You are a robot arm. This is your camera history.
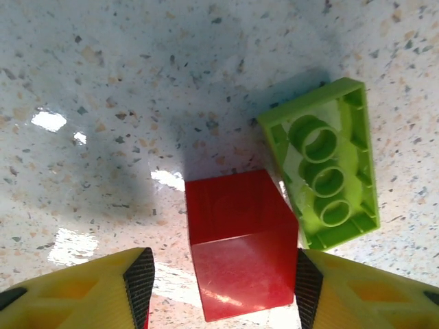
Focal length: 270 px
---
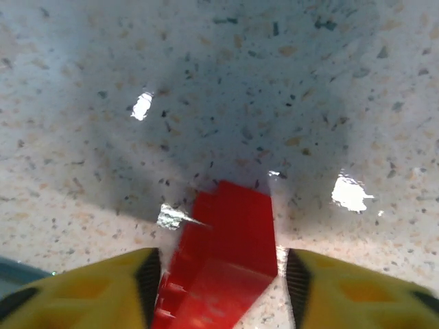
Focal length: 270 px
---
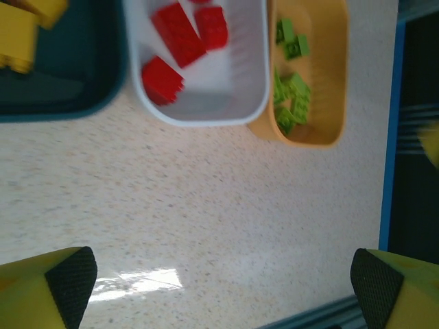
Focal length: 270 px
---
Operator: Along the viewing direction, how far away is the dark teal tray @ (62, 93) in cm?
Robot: About 25.0 cm.
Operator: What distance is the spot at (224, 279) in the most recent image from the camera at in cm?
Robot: About 37.0 cm.
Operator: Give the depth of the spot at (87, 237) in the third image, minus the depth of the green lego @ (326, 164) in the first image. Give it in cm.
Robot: 17.8 cm.
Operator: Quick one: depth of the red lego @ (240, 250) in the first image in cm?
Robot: About 7.6 cm.
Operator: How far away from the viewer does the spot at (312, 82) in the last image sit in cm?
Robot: About 44.7 cm.
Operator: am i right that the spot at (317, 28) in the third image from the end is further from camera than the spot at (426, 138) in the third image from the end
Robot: No.
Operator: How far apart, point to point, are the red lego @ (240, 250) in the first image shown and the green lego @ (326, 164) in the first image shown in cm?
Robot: About 4.2 cm.
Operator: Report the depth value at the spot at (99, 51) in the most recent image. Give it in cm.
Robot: About 24.8 cm.
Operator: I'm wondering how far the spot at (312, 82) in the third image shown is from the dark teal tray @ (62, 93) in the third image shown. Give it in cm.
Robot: About 36.9 cm.
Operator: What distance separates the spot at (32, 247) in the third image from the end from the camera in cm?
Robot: About 10.2 cm.
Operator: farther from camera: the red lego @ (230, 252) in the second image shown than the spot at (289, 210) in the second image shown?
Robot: No.
